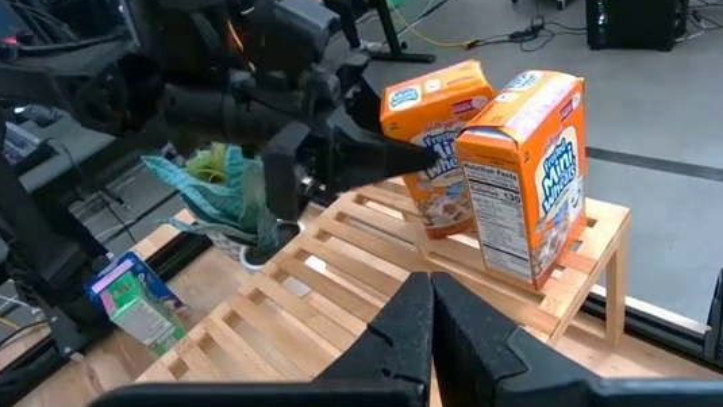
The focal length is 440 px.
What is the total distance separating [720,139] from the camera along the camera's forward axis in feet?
5.320

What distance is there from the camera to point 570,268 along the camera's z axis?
29.2 cm

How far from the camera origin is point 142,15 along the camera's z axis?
28.5cm

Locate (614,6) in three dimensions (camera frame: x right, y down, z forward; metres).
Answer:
(1.436, -1.122, 2.403)

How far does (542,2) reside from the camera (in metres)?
3.417

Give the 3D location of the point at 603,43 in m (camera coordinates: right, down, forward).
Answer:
(1.471, -0.970, 2.576)

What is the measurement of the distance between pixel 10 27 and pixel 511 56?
269.7cm

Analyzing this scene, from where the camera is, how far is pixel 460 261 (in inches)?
13.23

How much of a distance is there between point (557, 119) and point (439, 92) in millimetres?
78

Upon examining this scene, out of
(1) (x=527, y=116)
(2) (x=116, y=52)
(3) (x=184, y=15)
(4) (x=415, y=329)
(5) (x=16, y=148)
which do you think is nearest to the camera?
(4) (x=415, y=329)

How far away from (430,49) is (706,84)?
2016 mm

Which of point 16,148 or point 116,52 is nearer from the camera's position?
point 116,52

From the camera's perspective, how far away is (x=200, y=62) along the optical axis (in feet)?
0.992

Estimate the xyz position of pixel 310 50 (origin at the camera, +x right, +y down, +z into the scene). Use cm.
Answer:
(-3.4, -10.2, 29.7)

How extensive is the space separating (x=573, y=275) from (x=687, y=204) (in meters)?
1.532

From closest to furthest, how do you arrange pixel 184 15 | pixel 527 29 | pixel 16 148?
pixel 184 15 < pixel 16 148 < pixel 527 29

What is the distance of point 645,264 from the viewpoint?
1.339 meters

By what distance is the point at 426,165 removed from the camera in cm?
30.2

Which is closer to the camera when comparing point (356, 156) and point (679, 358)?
point (356, 156)

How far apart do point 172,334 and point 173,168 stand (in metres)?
0.213

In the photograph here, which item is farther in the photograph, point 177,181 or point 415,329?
point 177,181

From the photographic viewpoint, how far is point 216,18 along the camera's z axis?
0.963ft

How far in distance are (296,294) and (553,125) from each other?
245mm
